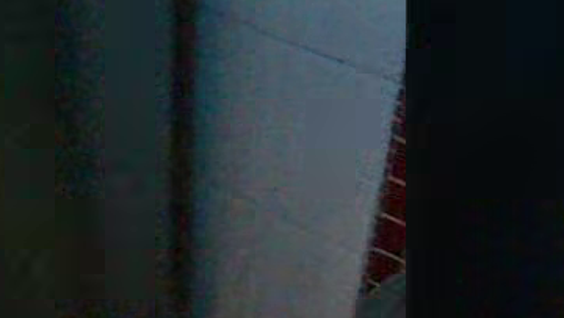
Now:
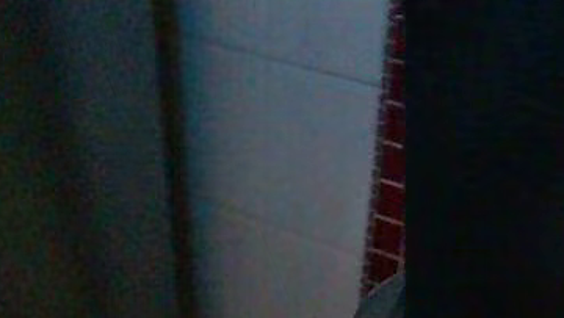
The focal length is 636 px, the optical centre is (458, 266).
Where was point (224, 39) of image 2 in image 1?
[243, 22]
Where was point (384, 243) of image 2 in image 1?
[388, 243]
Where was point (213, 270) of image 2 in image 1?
[211, 255]
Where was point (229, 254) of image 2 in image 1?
[228, 241]
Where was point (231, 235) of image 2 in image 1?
[232, 222]
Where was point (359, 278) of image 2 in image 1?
[361, 276]
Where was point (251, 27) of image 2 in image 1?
[271, 12]
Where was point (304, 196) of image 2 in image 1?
[310, 189]
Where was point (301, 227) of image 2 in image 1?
[304, 221]
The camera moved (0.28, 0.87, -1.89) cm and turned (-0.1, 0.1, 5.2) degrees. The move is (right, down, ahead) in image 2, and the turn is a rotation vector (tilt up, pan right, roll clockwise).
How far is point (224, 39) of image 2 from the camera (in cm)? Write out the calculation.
In image 1: (243, 22)
Lens distortion: small
Corrected for the turn = (243, 22) rotated by (0.1, -0.1, -5.2) degrees = (220, 41)
Shift in x = 220 - 224 = -4 px, too small to triangulate
Depth by eye: about 77.8 cm
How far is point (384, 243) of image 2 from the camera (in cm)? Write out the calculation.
In image 1: (388, 243)
Lens distortion: small
Corrected for the turn = (388, 243) rotated by (0.1, -0.1, -5.2) degrees = (385, 248)
Shift in y = 248 - 243 = 5 px, too small to triangulate
Depth by eye: about 77.4 cm
